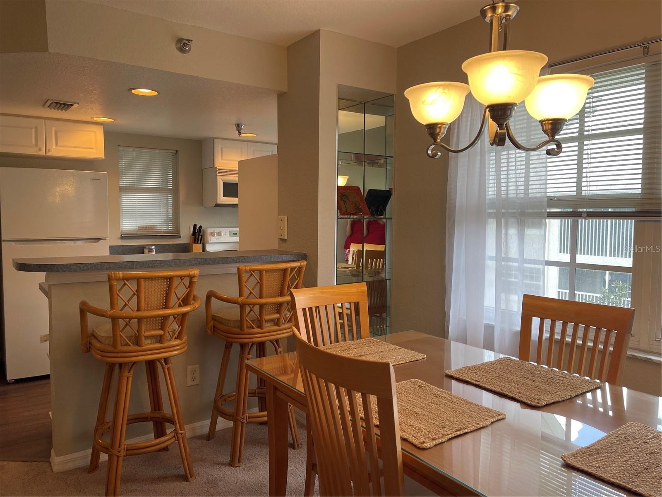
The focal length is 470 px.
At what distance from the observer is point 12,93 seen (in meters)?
3.17

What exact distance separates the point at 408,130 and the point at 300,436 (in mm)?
2049

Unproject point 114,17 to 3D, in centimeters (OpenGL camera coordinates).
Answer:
(-113, 121, -247)

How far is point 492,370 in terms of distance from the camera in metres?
1.64

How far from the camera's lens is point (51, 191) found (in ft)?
12.9

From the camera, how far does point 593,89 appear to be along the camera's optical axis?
2232mm

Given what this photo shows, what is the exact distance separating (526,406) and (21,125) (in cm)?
424

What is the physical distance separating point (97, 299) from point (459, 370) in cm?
185

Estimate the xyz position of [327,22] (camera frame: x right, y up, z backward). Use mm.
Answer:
(-23, 1296, -2715)

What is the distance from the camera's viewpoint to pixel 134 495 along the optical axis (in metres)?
2.17

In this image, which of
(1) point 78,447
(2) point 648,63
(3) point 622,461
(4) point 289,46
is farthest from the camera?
(4) point 289,46

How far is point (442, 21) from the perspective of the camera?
2.75m

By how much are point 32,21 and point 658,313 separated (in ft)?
10.5

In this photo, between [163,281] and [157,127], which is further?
[157,127]

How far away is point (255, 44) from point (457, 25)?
4.04 feet

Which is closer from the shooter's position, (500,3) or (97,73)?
(500,3)

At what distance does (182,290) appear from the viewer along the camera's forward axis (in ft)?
8.78

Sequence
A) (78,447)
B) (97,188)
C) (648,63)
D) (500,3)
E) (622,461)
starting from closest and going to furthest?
(622,461), (500,3), (648,63), (78,447), (97,188)

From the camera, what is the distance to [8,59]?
7.96 ft

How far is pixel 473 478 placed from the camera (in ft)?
3.19

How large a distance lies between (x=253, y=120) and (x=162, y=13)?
1635 millimetres

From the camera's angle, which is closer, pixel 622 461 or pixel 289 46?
pixel 622 461

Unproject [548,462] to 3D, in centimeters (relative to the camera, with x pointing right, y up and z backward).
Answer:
(48, -47, -103)
